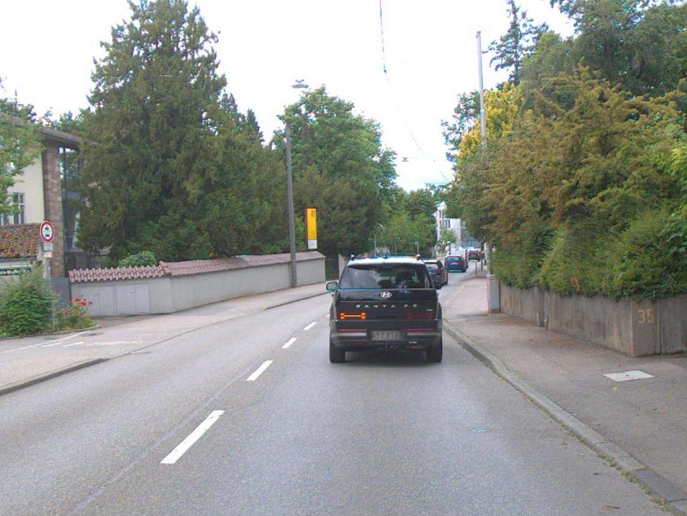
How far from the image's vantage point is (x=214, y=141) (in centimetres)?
4401

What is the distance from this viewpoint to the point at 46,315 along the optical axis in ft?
94.6

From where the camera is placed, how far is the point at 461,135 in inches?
2766

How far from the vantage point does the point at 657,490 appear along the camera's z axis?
6.70 meters

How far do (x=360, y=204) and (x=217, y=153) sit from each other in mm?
35941

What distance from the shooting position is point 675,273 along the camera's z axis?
1407 cm

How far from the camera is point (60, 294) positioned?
1149 inches

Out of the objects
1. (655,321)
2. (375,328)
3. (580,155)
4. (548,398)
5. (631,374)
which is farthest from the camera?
(580,155)

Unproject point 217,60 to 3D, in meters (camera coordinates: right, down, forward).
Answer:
(-5.98, -8.99, 47.03)

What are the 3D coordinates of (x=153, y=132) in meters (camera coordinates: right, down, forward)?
(-8.58, -5.39, 44.76)

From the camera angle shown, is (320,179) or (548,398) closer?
(548,398)

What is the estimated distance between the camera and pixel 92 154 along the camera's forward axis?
47.6m

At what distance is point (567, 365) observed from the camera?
1399 cm

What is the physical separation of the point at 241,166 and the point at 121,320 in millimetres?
17522

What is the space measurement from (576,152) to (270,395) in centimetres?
811

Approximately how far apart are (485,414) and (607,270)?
5753 mm

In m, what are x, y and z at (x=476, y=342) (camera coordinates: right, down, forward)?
(2.52, 1.52, 18.38)

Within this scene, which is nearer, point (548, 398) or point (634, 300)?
point (548, 398)

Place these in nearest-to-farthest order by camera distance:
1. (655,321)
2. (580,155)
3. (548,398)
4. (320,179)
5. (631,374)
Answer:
(548,398), (631,374), (655,321), (580,155), (320,179)

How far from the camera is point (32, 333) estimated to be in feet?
94.1

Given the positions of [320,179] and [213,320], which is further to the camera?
[320,179]

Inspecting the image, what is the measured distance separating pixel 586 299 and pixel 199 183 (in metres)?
28.5

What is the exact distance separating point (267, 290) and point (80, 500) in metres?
45.7
